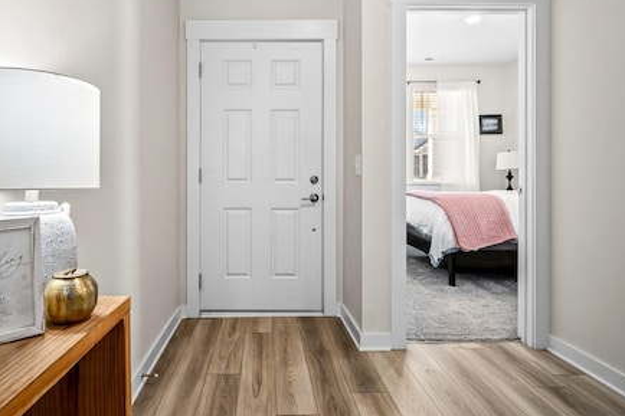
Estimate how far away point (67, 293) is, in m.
0.955
